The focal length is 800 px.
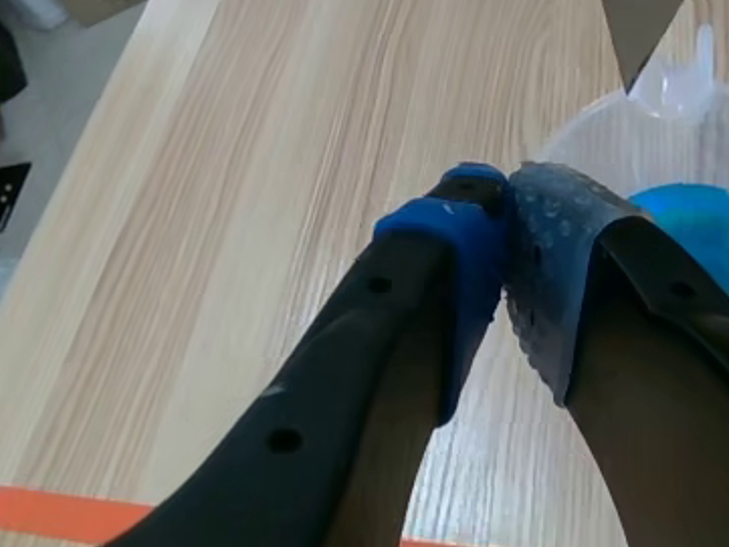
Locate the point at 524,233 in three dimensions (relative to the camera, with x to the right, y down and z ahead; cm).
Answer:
(2.4, -0.6, 11.6)

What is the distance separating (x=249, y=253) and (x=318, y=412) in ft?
1.184

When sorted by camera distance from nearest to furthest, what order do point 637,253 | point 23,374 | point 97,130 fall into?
1. point 637,253
2. point 23,374
3. point 97,130

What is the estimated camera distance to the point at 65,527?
38.9 centimetres

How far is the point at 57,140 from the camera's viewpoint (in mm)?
1902

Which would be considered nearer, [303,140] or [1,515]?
[1,515]

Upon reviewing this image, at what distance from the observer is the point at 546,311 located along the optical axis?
0.113 meters

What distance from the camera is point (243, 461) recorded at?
0.224ft

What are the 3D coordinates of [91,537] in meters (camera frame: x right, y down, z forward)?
(-0.123, 0.119, 0.380)

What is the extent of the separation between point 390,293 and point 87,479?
1.146 feet

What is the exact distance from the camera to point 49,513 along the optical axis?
1.303 ft

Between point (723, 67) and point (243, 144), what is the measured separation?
0.270 meters

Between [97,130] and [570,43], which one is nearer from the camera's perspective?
[570,43]

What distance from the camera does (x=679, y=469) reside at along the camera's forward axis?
83 mm

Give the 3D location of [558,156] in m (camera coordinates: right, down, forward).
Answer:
(0.068, -0.041, 0.271)

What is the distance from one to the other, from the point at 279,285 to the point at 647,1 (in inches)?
10.38

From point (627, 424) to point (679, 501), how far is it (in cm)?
1.3

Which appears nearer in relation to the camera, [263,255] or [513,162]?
[513,162]

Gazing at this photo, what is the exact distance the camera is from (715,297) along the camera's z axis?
0.280ft

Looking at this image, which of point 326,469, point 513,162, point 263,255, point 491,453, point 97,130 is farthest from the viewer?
point 97,130

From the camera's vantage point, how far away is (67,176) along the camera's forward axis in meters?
0.532

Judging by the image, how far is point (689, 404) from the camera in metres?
0.079

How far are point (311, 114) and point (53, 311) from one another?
186 mm
